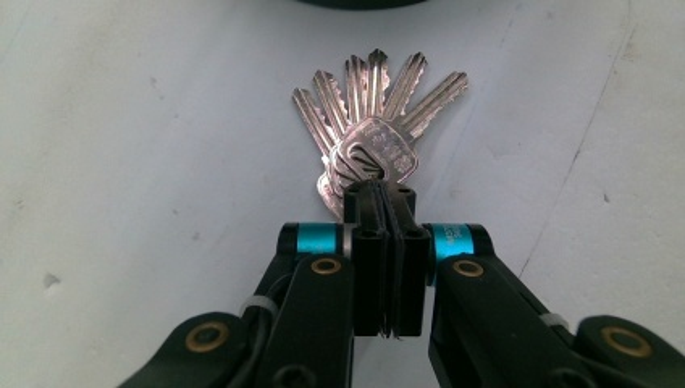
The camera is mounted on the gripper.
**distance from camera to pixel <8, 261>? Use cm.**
14 centimeters

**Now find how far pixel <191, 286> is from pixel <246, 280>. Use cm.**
2 centimeters

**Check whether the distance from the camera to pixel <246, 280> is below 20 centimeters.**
yep

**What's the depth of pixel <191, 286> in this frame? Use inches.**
5 inches

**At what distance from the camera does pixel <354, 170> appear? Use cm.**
12 centimeters

